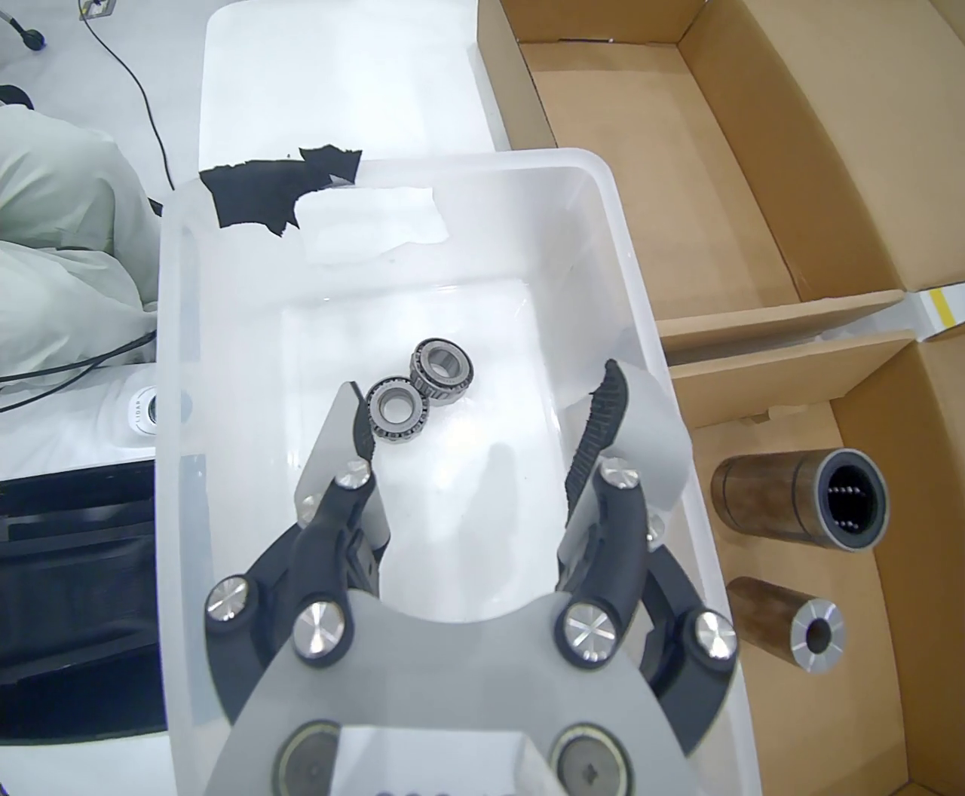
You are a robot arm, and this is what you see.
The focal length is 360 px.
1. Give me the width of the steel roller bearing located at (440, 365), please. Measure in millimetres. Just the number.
36
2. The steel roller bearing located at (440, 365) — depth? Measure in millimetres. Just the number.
224
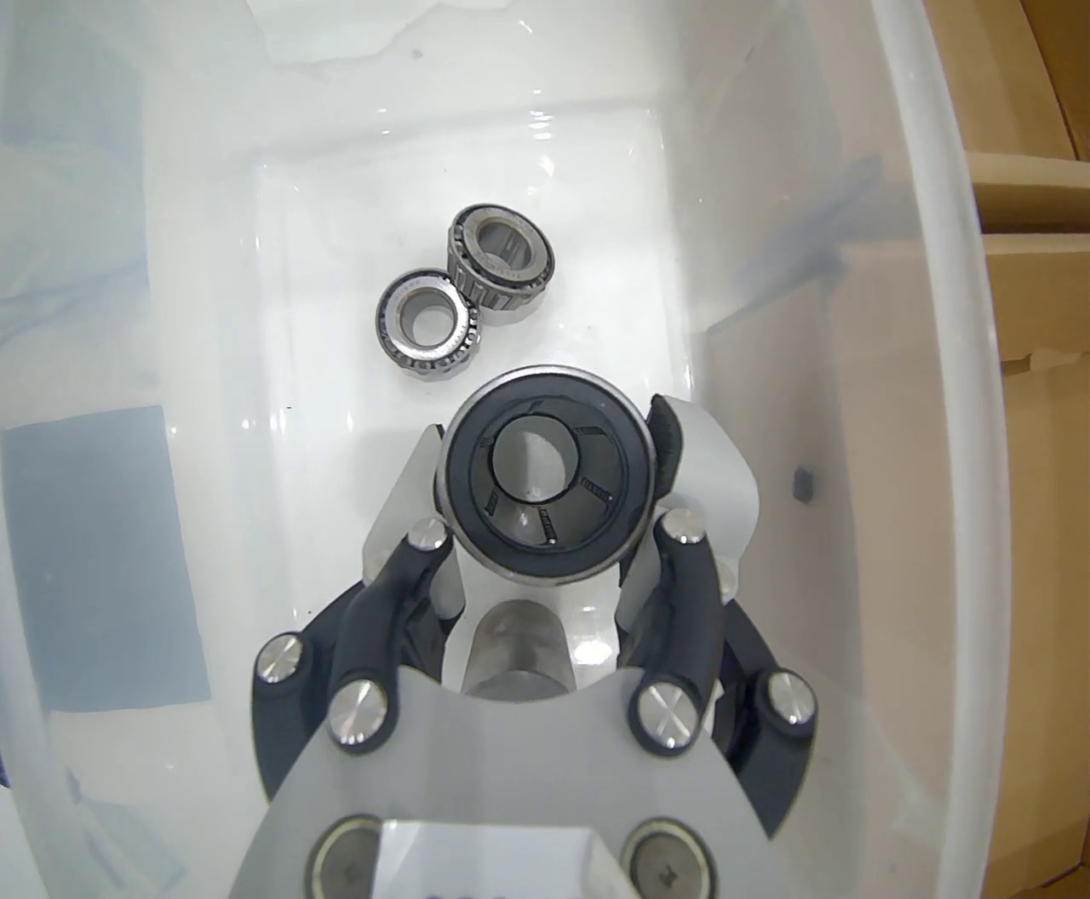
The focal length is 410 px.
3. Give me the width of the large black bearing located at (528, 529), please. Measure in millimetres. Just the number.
51
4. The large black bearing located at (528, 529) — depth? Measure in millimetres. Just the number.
103
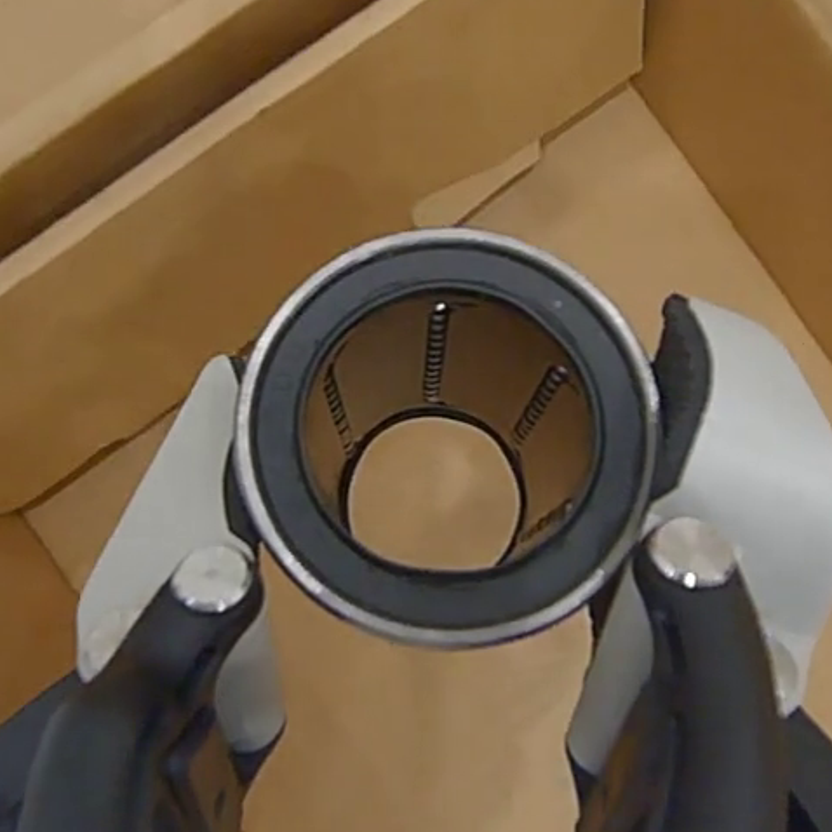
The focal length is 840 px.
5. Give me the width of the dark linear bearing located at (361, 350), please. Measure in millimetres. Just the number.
49
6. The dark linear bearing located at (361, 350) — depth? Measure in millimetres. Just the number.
110
